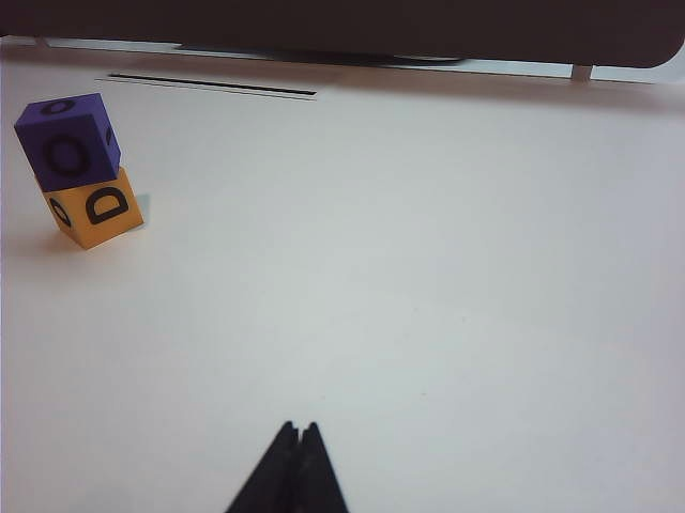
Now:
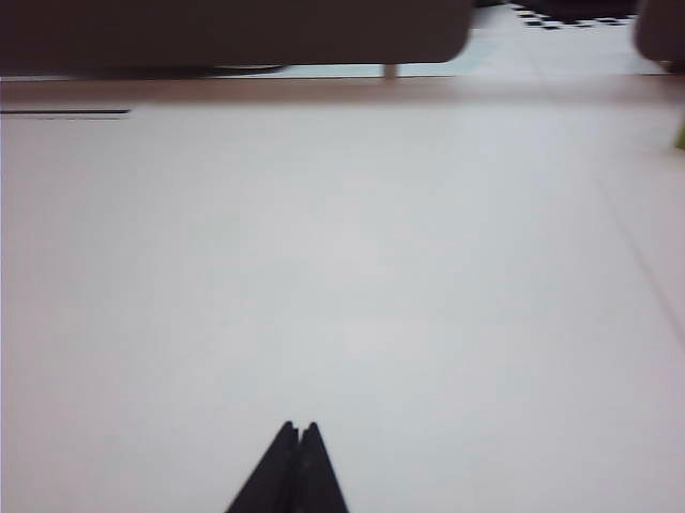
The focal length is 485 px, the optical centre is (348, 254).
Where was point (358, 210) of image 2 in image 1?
[548, 216]
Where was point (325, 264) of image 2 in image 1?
[515, 267]
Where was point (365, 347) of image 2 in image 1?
[563, 362]
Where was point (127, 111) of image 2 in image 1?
[315, 93]
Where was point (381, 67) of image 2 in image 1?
[570, 68]
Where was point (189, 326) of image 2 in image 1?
[378, 305]
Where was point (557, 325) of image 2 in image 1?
out of view
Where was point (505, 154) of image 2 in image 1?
out of view
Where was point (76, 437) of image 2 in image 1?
[280, 388]
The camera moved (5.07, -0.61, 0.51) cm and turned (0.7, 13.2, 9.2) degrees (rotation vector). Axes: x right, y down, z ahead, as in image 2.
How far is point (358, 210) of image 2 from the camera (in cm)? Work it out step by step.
Same point in image 1: (548, 216)
Lens distortion: small
Without the rotation = (548, 216) rotated by (-0.7, -13.2, -9.2) degrees = (419, 203)
Shift in x = 419 - 358 = 61 px
Pixels from centre = 419 - 348 = 71 px
Depth = (focal length * move right - pixels from centre * move ahead) / shift = (485 * 5.07 - 71 * 0.51) / 61 = (2458.95 - 36.21) / 61 = 2422.74 / 61 = 39.7 cm
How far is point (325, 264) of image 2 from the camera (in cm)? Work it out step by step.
Same point in image 1: (515, 267)
Lens distortion: small
Without the rotation = (515, 267) rotated by (-0.7, -13.2, -9.2) degrees = (398, 255)
Shift in x = 398 - 325 = 73 px
Pixels from centre = 398 - 348 = 50 px
Depth = (focal length * move right - pixels from centre * move ahead) / shift = (485 * 5.07 - 50 * 0.51) / 73 = (2458.95 - 25.5) / 73 = 2433.45 / 73 = 33.3 cm
